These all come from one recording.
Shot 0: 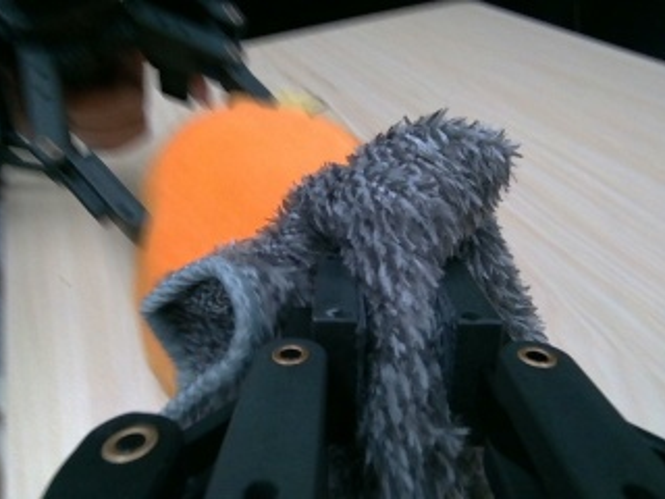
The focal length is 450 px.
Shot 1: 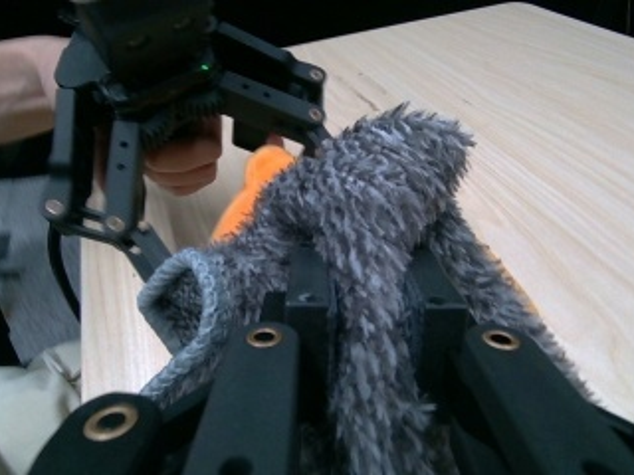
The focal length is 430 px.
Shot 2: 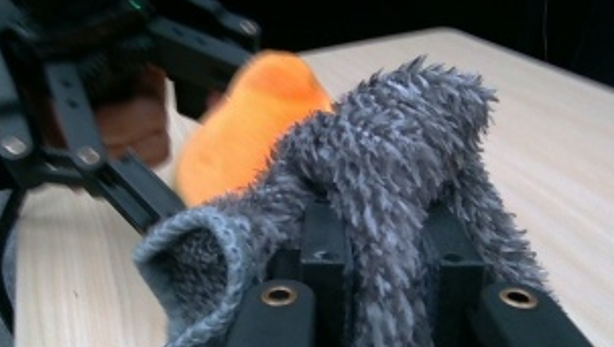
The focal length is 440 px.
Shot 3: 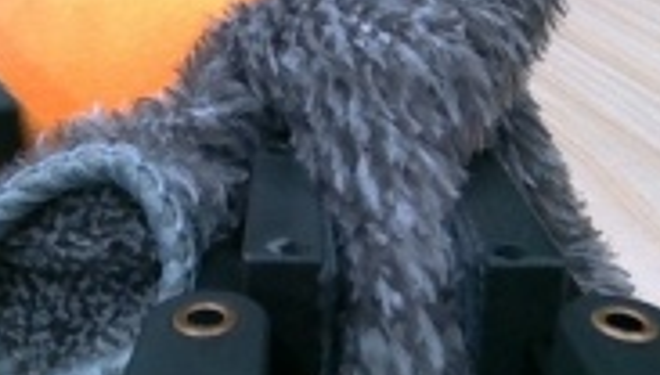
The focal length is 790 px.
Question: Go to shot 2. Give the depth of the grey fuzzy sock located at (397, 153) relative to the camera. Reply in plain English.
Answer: Seen from the camera, the grey fuzzy sock located at (397, 153) lies at a depth of 0.083 m.

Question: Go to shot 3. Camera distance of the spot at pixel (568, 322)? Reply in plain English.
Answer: By my estimate, the spot at pixel (568, 322) is 0.073 m from the camera.

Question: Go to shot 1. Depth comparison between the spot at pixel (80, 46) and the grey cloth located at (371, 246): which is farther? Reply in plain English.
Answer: From the camera's viewpoint, the farther of the spot at pixel (80, 46) and the grey cloth located at (371, 246) is the spot at pixel (80, 46).

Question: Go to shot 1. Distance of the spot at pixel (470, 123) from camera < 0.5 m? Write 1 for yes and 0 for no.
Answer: 1

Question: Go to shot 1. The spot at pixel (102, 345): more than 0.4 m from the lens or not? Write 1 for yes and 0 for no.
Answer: 0

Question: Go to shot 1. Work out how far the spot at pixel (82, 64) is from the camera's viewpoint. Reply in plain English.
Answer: Relative to the camera, the spot at pixel (82, 64) sits at a depth of 0.177 m.

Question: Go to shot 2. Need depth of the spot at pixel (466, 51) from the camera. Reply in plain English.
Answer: The camera sees the spot at pixel (466, 51) at a depth of 0.618 m.

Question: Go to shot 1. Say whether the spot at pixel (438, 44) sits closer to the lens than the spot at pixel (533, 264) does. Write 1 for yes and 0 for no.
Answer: 0

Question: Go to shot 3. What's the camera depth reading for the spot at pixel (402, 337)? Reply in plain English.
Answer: In camera coordinates, the spot at pixel (402, 337) has a depth of 0.075 m.

